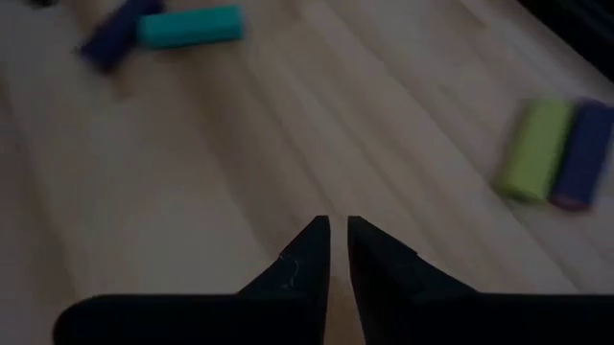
The approach-axis offset between the TCP and the yellow-green block at 532,148 is nine centimetres.
With the gripper as reference, the yellow-green block at 532,148 sits to the right.
Measured left/right from the fingertips, the purple block at 584,154 sits sixteen centimetres to the right.
Along where the gripper points, the separation between its tips and the purple block at 584,154 is nine centimetres.
